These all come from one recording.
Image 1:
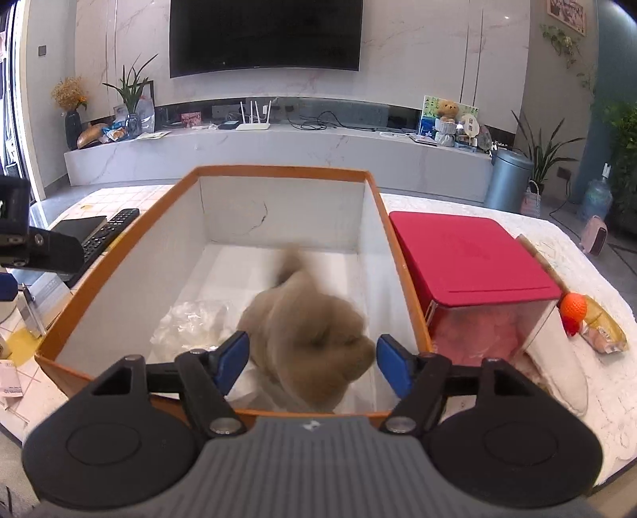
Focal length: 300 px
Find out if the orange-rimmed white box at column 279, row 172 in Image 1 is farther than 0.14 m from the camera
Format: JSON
{"estimate": true}
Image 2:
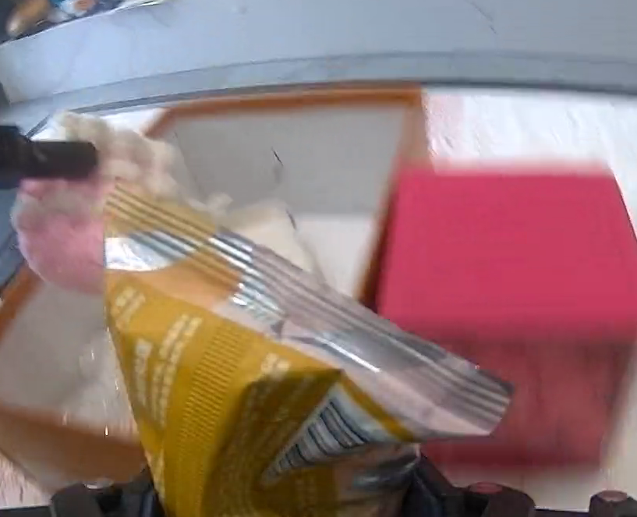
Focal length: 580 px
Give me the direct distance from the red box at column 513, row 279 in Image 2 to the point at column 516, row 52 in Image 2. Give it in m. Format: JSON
{"estimate_m": 1.61}
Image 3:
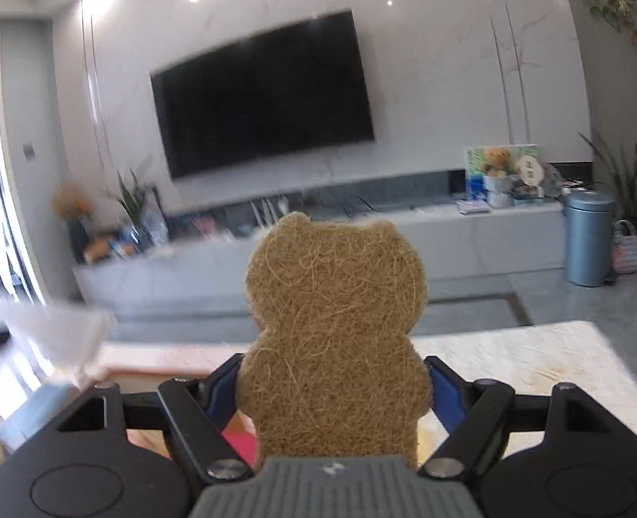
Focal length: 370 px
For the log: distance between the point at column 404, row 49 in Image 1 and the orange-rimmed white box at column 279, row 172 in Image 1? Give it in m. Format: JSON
{"estimate_m": 1.70}
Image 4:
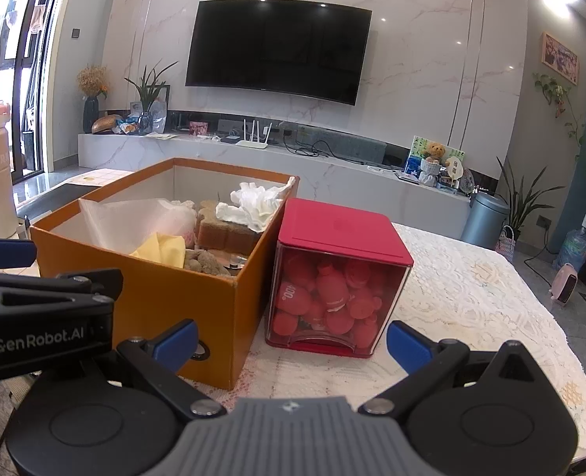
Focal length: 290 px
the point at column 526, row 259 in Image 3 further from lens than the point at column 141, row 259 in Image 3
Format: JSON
{"estimate": false}
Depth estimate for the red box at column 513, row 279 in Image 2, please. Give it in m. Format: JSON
{"estimate_m": 0.25}
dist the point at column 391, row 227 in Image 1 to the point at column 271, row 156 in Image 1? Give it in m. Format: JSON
{"estimate_m": 1.57}
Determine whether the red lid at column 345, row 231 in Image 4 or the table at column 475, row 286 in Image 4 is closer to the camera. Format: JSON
{"estimate": "red lid"}
